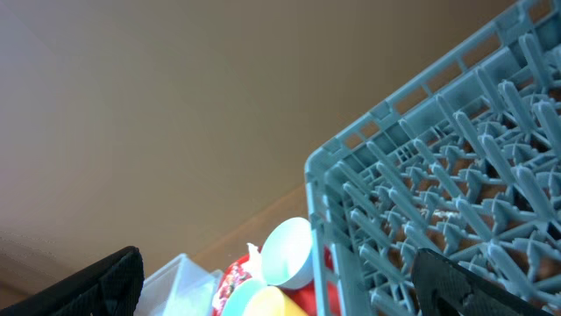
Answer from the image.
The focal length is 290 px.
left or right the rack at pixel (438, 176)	right
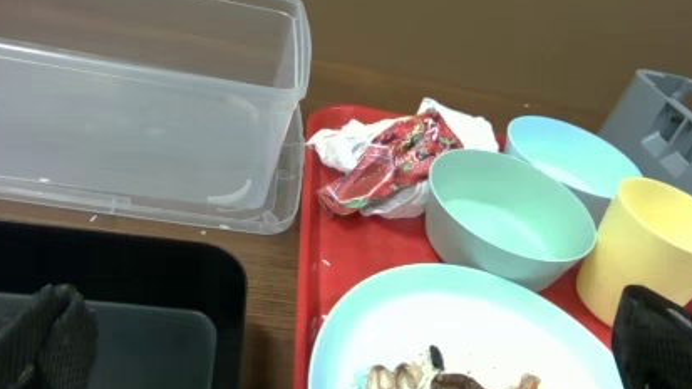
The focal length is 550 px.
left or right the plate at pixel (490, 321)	right
